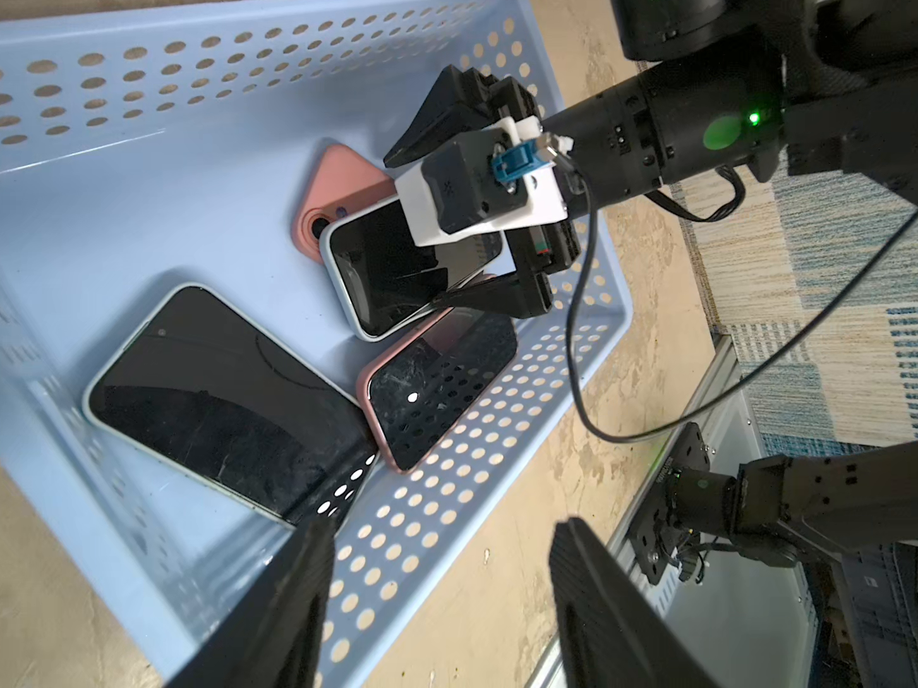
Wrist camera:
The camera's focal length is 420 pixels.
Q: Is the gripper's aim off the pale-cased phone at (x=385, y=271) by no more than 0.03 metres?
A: no
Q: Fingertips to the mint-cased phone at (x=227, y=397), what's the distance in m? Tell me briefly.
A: 0.163 metres from the fingertips.
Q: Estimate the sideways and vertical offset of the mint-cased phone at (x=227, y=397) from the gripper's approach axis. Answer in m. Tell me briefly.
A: The gripper should go 0.111 metres left and 0.050 metres down.
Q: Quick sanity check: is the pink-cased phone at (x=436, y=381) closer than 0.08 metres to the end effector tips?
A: no
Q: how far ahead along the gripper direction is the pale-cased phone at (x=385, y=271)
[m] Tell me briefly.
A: About 0.181 metres, forward only.
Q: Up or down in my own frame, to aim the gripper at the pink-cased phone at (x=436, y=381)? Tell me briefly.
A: Go down.
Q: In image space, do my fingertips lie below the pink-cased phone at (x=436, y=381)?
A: Yes.
